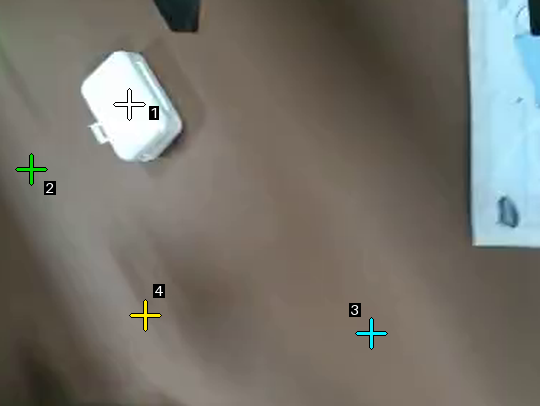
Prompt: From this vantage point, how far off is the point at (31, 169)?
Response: 81.9 cm

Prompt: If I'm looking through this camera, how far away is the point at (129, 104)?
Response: 61.8 cm

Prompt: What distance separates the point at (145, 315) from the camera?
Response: 73.1 cm

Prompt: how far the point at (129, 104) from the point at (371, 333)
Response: 34.9 cm

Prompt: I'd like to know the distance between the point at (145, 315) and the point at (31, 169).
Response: 27.2 cm

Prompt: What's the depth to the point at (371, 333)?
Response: 53.6 cm

